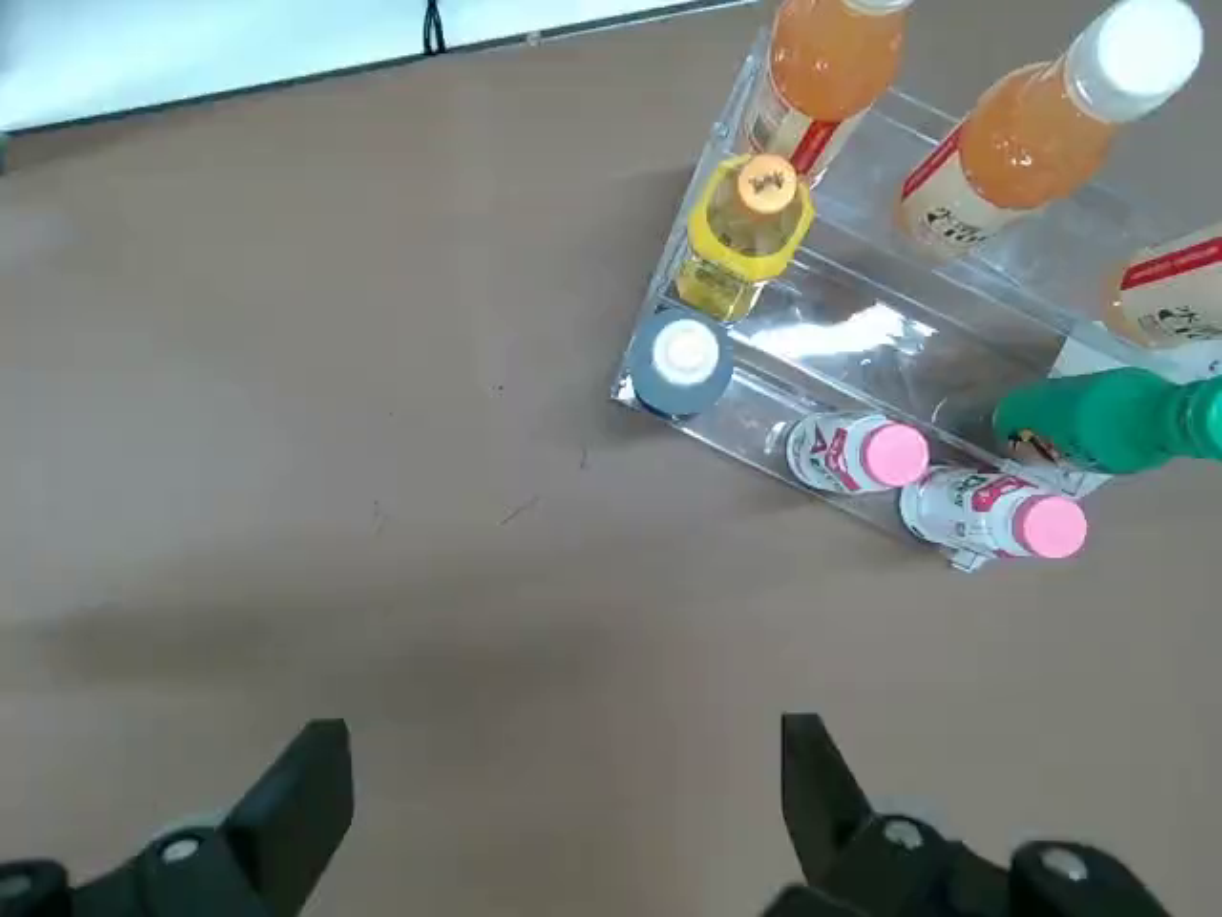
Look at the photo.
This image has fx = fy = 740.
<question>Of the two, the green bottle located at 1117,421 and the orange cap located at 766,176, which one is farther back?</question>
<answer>the green bottle</answer>
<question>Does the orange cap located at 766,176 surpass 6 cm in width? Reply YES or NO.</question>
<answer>NO</answer>
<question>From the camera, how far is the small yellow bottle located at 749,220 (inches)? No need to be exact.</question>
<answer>around 14 in</answer>
